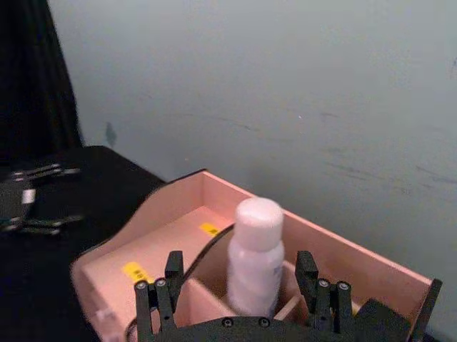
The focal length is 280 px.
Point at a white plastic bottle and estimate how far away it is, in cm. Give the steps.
Location: (255, 247)
Edge pixels: (229, 256), (284, 258)
Size in the image = sqrt((284 - 229)^2 + (258 - 256)^2) = 55 px
True size: about 4.2 cm
Distance = focal length * true size / size in the image = 280 * 4.2 / 55 = 21.4 cm
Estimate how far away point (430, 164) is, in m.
0.275
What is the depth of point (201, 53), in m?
0.440
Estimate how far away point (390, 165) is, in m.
0.302
